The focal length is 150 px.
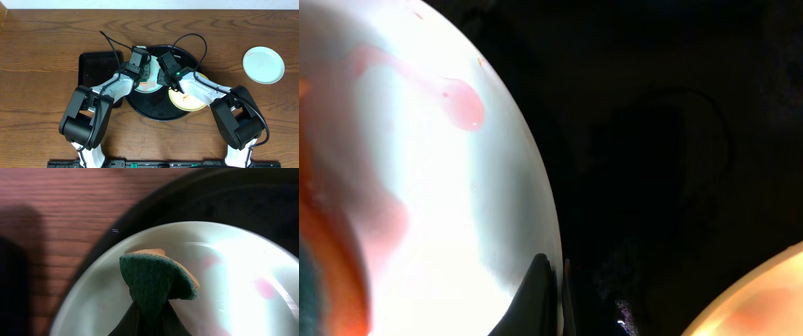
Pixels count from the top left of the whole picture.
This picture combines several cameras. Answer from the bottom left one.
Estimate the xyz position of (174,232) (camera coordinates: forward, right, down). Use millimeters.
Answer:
(120, 19, -16)

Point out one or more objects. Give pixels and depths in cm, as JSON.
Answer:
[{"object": "light blue plate", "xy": [233, 261], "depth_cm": 11.7}, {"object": "green sponge", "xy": [154, 282], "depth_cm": 8.0}]

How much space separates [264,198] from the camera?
13.3 cm

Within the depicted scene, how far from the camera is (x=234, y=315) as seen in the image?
0.111 metres

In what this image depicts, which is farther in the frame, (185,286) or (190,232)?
(190,232)

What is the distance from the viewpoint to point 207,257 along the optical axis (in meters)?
0.119

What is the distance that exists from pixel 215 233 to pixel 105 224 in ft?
0.300

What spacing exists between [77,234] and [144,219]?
5.9cm

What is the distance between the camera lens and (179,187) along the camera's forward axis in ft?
0.453

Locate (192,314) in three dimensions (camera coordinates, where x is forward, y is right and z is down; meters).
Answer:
(0.113, 0.031, 0.046)

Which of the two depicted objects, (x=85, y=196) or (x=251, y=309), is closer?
(x=251, y=309)

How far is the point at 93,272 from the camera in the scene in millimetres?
112

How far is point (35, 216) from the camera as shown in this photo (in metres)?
0.133

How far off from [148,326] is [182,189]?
115mm

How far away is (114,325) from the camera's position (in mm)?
110

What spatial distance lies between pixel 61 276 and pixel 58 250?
0.073 ft

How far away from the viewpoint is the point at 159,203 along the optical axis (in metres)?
0.133

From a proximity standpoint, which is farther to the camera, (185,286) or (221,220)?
(221,220)
